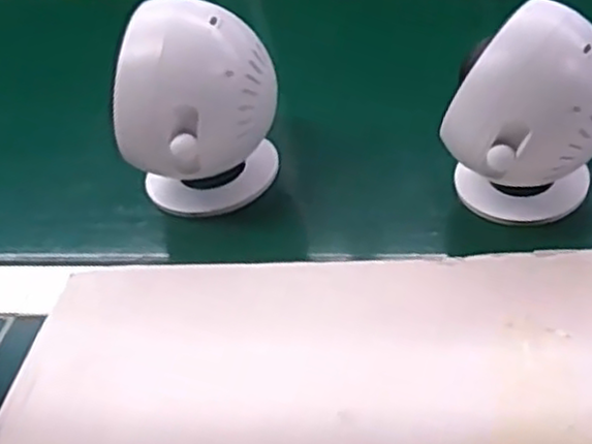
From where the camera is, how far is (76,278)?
49.9 cm

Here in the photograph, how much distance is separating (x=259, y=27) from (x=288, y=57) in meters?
0.05

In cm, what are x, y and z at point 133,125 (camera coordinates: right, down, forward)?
(-9.3, -5.9, 47.0)

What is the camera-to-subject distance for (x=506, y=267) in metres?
0.43

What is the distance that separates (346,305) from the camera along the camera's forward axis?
0.43 meters

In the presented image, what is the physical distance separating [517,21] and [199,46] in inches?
7.50

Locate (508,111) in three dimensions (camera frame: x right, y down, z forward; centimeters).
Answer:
(12.1, -6.4, 40.1)

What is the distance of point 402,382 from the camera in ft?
1.27

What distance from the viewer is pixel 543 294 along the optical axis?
40.8 cm

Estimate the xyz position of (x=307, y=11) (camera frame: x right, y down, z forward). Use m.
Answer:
(0.019, -0.261, 0.921)

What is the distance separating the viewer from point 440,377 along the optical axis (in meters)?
0.39

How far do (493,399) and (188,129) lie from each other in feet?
0.80

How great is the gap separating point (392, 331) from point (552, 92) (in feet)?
0.54

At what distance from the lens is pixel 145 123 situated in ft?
1.53

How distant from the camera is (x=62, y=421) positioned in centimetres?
40.9

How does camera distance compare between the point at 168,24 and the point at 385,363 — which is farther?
the point at 168,24

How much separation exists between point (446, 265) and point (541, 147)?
0.305ft

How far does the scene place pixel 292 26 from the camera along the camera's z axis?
36.57 inches

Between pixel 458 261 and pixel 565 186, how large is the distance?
10.8 cm
